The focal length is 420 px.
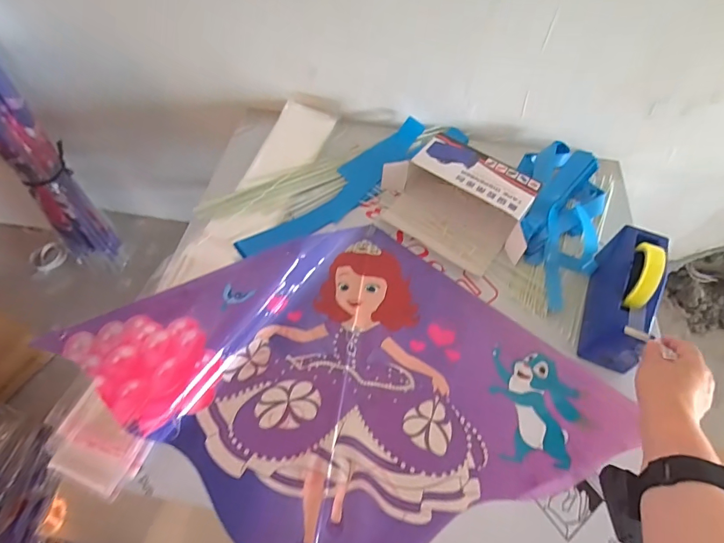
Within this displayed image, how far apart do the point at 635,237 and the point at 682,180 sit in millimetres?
395

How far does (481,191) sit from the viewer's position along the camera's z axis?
2.261ft

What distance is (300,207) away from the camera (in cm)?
74.4

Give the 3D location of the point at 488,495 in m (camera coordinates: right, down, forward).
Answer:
(0.158, 0.280, 0.520)

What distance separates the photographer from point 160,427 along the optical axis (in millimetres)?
530

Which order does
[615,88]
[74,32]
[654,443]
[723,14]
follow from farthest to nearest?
[74,32]
[615,88]
[723,14]
[654,443]

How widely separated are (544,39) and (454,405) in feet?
2.073

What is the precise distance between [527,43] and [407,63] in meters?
0.221

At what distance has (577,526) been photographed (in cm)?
50.3

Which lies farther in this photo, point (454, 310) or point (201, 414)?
point (454, 310)

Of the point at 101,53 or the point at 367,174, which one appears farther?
the point at 101,53

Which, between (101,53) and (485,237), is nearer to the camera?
(485,237)

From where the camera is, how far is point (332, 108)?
87.1cm

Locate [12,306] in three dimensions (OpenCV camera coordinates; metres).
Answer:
(-0.961, 0.095, 1.146)

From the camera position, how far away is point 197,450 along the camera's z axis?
1.752 ft

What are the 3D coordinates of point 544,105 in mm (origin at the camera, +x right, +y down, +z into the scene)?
(356, -324, 811)

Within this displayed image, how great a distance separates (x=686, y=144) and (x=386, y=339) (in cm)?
72.1

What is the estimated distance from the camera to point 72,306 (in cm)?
120.3

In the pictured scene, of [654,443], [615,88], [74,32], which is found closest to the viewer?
[654,443]

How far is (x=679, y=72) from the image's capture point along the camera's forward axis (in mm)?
727

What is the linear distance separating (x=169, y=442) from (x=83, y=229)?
0.751 metres

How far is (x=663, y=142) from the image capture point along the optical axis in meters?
0.823

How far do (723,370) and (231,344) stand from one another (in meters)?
1.221
